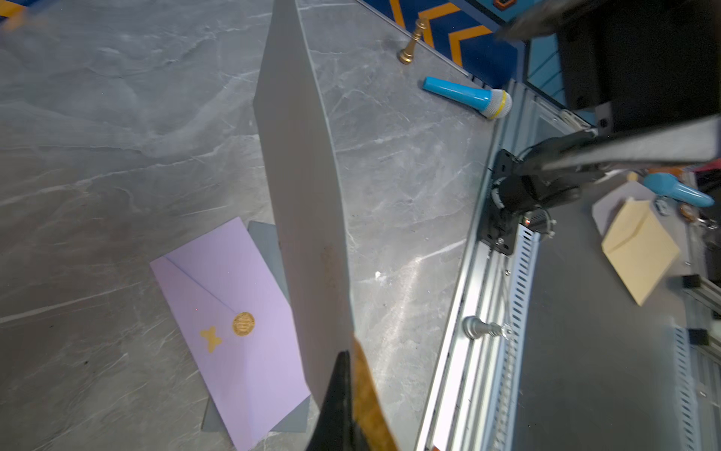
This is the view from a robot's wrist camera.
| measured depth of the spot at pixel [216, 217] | 33 cm |
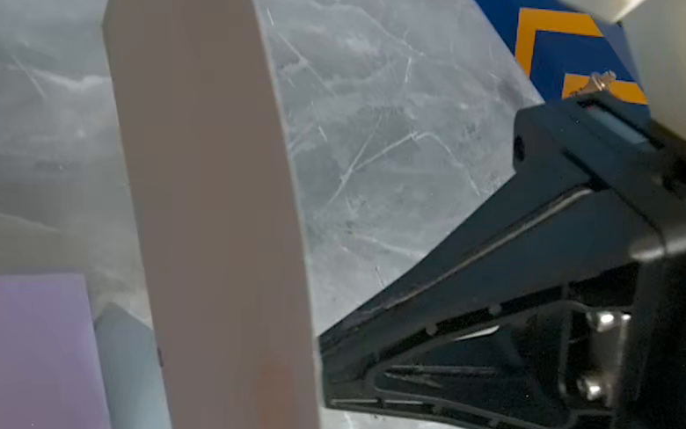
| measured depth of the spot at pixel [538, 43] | 68 cm |
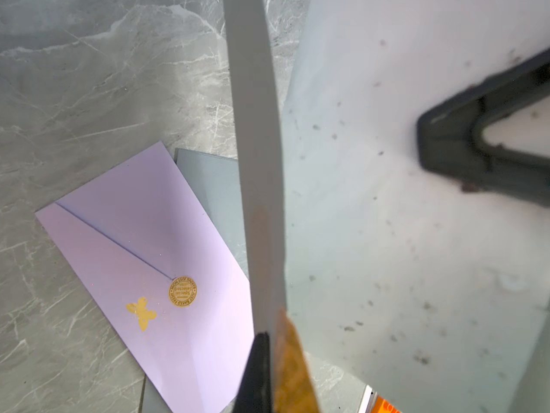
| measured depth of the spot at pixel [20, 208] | 22 cm |
